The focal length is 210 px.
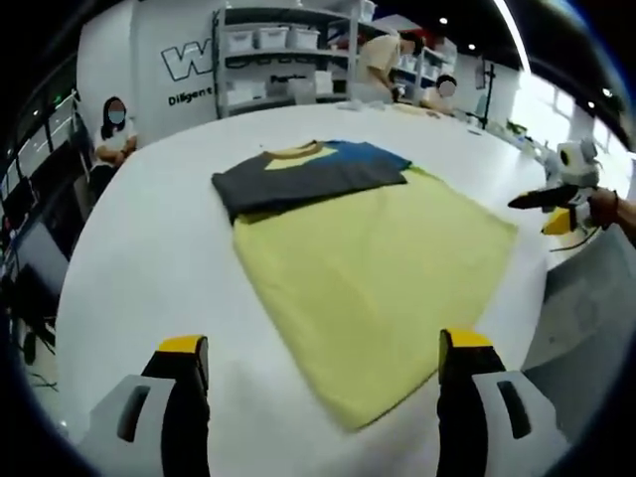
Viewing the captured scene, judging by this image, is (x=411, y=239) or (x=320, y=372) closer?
(x=320, y=372)

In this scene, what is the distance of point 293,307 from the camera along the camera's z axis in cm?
16.2

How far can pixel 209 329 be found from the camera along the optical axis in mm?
142

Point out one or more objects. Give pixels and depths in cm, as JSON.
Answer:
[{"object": "counter", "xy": [149, 268], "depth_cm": 18.0}]

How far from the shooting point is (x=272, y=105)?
79.81 inches

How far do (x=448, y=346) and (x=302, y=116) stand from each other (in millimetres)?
830

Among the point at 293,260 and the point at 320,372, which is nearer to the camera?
the point at 320,372

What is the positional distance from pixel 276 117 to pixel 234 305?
2.514ft

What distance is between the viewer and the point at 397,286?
0.582ft

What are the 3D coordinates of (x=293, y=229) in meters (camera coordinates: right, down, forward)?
(-0.032, -0.010, 0.231)

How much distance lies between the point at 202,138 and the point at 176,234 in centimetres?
49.8

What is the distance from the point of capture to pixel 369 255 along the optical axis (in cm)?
20.4

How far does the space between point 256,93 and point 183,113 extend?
893 millimetres

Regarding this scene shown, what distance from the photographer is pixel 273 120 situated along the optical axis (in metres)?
0.662

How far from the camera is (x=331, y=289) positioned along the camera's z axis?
175 millimetres

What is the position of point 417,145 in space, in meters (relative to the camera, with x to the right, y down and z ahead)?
(0.262, -0.255, 0.501)

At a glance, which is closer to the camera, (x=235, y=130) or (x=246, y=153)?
(x=246, y=153)

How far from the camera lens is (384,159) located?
377 millimetres
